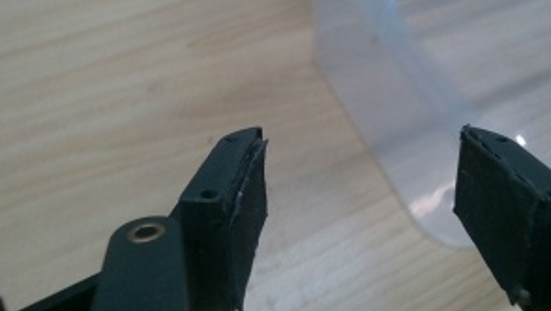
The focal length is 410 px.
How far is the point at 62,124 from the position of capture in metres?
0.265

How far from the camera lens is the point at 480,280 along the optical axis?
0.658ft

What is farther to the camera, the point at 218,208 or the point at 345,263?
the point at 345,263

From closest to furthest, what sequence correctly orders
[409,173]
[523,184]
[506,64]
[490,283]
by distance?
[523,184], [490,283], [409,173], [506,64]

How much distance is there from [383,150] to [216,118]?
0.105 meters

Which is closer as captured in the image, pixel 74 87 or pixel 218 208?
pixel 218 208

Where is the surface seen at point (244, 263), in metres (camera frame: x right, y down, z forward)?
(-0.006, 0.022, 0.084)

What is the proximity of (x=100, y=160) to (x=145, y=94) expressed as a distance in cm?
5.1

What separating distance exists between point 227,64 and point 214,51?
0.052 ft

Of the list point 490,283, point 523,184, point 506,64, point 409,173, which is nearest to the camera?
point 523,184

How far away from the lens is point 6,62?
0.961ft

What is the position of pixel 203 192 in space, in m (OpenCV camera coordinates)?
(-0.013, 0.007, 0.076)

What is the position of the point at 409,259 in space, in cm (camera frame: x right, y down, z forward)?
(7.0, 5.4, 20.9)

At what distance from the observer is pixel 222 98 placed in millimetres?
267

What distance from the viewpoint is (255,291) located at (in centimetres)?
20.8

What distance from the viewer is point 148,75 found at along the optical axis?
280mm

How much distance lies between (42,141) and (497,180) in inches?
10.19

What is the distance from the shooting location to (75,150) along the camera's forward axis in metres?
0.255

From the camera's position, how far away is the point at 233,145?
3.71 inches

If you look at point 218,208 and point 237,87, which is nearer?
point 218,208

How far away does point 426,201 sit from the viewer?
223 millimetres

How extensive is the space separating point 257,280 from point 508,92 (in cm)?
19.8

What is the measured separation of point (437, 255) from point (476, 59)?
14.6 centimetres
